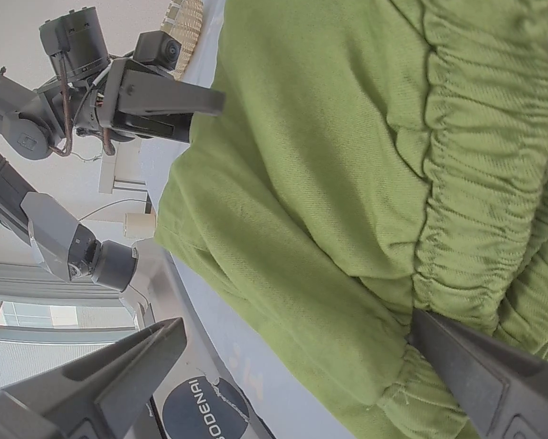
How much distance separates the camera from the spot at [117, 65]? approx. 0.141 meters
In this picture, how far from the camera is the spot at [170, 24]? approx. 0.346 meters
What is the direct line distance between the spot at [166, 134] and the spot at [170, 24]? approx. 0.310 meters
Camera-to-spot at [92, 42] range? approx. 0.164 meters
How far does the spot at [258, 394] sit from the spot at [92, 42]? approx. 0.329 meters
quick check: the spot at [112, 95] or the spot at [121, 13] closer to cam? the spot at [112, 95]
